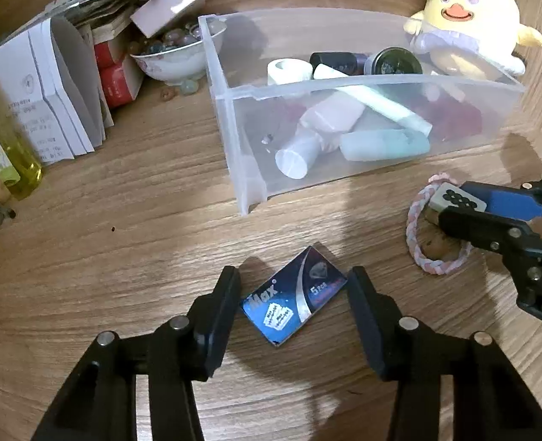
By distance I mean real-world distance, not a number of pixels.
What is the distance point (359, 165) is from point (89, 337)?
0.196 m

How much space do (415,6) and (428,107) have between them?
1.066 feet

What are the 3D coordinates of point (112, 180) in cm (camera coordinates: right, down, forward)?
(-12.4, -2.9, 17.5)

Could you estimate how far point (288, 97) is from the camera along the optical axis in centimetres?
9.6

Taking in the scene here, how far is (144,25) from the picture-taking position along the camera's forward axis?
176 mm

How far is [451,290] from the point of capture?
118 mm

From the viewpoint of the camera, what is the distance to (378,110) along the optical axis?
0.117 meters

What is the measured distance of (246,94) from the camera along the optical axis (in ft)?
0.292

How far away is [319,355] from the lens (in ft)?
0.355

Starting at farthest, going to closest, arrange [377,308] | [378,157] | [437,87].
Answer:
1. [378,157]
2. [437,87]
3. [377,308]

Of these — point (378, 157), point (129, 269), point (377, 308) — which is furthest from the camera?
point (378, 157)

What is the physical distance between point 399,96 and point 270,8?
0.259 metres

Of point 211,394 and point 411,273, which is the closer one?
point 211,394

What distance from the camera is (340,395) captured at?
0.096 m

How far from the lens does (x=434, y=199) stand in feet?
0.430

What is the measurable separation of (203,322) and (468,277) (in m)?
0.145

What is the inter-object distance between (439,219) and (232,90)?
0.418ft

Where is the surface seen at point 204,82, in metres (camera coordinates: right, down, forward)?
(-0.073, -0.142, 0.241)

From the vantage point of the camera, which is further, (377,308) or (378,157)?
(378,157)

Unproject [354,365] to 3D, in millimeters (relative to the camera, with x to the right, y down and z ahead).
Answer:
(37, 68, 104)

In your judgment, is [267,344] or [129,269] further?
[129,269]

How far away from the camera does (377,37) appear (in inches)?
8.62

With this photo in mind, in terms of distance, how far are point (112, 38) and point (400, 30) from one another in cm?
30.2
